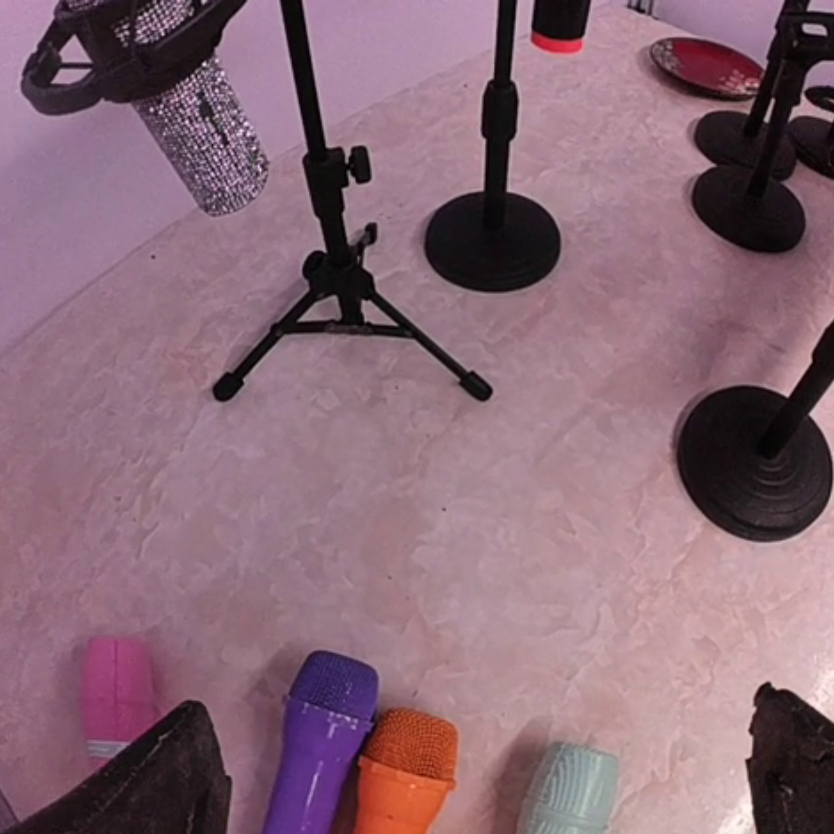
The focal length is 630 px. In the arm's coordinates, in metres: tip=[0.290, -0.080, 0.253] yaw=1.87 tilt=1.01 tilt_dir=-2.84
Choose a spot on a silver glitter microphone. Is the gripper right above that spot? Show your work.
Silver glitter microphone: pixel (150, 48)
Where the gripper would land: (489, 764)
Offset right in the image ~ -0.100 m
Offset up in the image ~ 0.177 m
Image right, in the arm's axes = (cos(yaw), sin(yaw)) = (cos(1.87), sin(1.87)) = (-0.295, 0.956)
Image up, in the arm's axes = (-sin(yaw), cos(yaw)) = (-0.956, -0.295)
Move = offset right * image right + offset up * image up = -0.100 * (-0.295, 0.956) + 0.177 * (-0.956, -0.295) = (-0.140, -0.148) m
Target = tip + move = (0.290, -0.080) + (-0.140, -0.148) = (0.150, -0.228) m
Length of the move = sqrt((-0.140)**2 + (-0.148)**2) = 0.204 m
Lined up (within 0.02 m)? 0.204 >= 0.02, so no
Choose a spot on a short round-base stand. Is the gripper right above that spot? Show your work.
Short round-base stand: pixel (763, 498)
Where the gripper would land: (489, 764)
Offset right in the image ~ 0.177 m
Offset up in the image ~ 0.146 m
Image right, in the arm's axes = (cos(yaw), sin(yaw)) = (cos(1.87), sin(1.87)) = (-0.295, 0.956)
Image up, in the arm's axes = (-sin(yaw), cos(yaw)) = (-0.956, -0.295)
Move = offset right * image right + offset up * image up = 0.177 * (-0.295, 0.956) + 0.146 * (-0.956, -0.295) = (-0.192, 0.126) m
Target = tip + move = (0.290, -0.080) + (-0.192, 0.126) = (0.098, 0.046) m
Length of the move = sqrt((-0.192)**2 + 0.126**2) = 0.230 m
Lined up (within 0.02 m)? 0.230 >= 0.02, so no
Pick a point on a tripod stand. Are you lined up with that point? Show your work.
Tripod stand: pixel (336, 274)
Where the gripper would land: (489, 764)
Offset right in the image ~ -0.089 m
Offset up in the image ~ 0.278 m
Image right, in the arm's axes = (cos(yaw), sin(yaw)) = (cos(1.87), sin(1.87)) = (-0.295, 0.956)
Image up, in the arm's axes = (-sin(yaw), cos(yaw)) = (-0.956, -0.295)
Move = offset right * image right + offset up * image up = -0.089 * (-0.295, 0.956) + 0.278 * (-0.956, -0.295) = (-0.240, -0.167) m
Target = tip + move = (0.290, -0.080) + (-0.240, -0.167) = (0.050, -0.247) m
Length of the move = sqrt((-0.240)**2 + (-0.167)**2) = 0.292 m
Lined up (within 0.02 m)? 0.292 >= 0.02, so no
